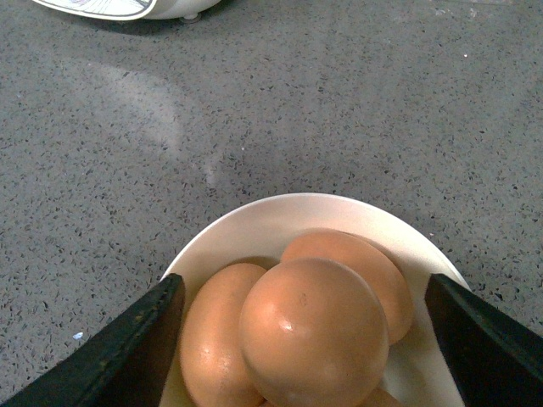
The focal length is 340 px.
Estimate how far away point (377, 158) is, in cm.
20.4
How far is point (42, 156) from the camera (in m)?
0.215
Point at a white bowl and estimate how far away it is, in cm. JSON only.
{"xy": [255, 232], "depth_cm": 13.7}
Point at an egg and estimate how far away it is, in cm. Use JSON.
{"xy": [314, 338], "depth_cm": 7.7}
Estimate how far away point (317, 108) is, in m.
0.227
